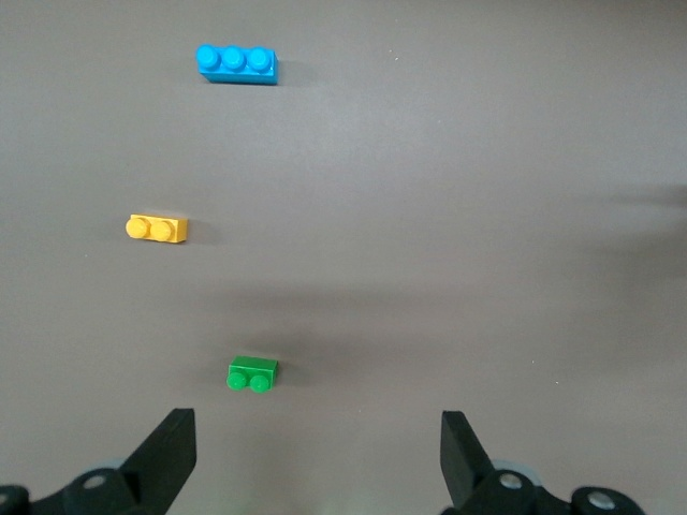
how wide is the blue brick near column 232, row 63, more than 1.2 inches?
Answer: Yes
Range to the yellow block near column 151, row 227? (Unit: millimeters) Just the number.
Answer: 543
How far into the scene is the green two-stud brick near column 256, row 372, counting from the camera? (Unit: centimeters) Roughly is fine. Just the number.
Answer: 59
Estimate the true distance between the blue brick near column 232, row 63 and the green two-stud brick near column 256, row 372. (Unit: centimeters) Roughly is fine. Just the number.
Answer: 41
